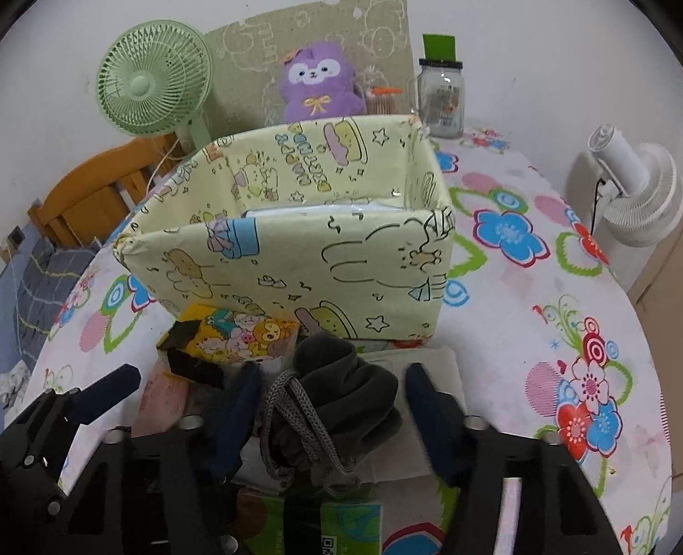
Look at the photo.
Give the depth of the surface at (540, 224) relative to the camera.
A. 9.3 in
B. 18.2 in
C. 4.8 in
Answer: A
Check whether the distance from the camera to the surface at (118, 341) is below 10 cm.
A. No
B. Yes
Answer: A
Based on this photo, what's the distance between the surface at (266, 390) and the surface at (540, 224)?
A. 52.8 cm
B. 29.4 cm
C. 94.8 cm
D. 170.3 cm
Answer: B
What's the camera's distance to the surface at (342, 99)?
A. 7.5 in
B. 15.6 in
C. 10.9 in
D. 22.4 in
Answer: B
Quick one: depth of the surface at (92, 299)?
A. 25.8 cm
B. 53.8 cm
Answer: A
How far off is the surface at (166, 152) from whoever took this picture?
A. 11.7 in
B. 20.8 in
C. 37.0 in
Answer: B
